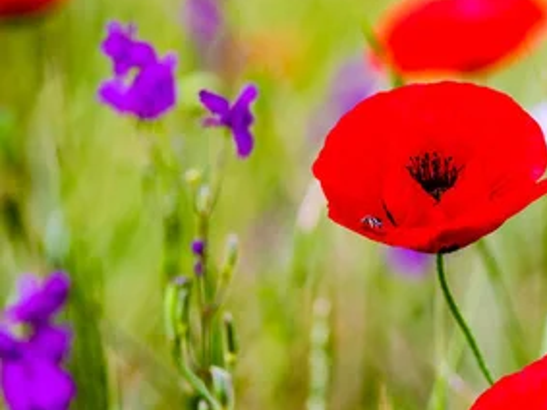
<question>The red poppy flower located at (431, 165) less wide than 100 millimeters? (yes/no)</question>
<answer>Yes.</answer>
